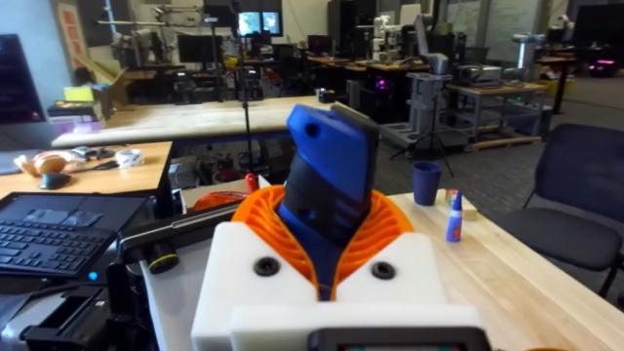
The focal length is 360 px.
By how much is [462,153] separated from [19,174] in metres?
3.89

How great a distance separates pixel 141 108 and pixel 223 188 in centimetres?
183.5

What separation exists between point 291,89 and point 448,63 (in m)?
2.11

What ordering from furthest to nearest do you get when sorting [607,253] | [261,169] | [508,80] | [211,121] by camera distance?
[508,80]
[261,169]
[211,121]
[607,253]

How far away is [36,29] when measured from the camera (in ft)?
7.18

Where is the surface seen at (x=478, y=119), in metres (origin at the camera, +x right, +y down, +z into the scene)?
(1.917, -0.605, 4.222)

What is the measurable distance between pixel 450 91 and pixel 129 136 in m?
3.72

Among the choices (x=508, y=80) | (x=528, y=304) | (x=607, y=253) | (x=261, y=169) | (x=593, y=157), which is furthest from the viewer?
(x=508, y=80)

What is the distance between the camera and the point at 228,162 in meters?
3.02

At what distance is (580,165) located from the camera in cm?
174.4

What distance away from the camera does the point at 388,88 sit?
482.4cm

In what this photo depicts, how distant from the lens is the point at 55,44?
7.613ft

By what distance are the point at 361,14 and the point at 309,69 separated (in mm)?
1168

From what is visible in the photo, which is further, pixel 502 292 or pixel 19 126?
pixel 19 126

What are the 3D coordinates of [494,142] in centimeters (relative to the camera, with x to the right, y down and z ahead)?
(211.6, -32.8, 422.7)

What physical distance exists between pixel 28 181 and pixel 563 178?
7.951ft

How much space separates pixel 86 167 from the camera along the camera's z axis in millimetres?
1561

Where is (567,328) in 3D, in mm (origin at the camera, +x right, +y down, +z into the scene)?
(393, 247, 556)

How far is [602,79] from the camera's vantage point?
504.2 centimetres

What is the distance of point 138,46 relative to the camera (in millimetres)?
3837

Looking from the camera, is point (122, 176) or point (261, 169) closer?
point (122, 176)

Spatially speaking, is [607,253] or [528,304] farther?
[607,253]

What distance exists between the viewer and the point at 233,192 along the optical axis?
3.957ft
